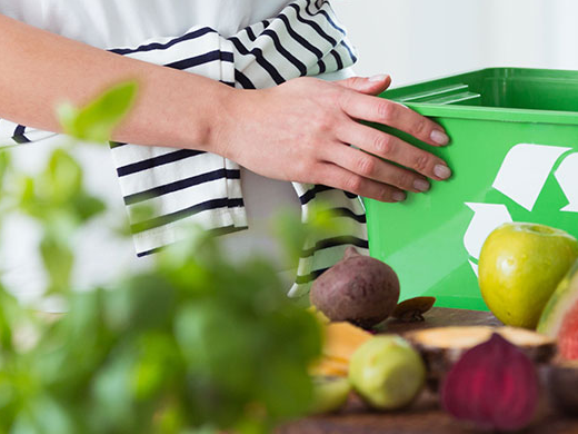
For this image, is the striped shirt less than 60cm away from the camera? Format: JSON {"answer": false}
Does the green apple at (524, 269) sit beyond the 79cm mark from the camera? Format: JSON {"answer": true}
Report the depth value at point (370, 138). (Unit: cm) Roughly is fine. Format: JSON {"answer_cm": 129}
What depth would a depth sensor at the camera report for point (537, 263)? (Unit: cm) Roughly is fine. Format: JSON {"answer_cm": 114}
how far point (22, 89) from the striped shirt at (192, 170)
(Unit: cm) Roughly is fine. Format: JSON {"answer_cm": 16}
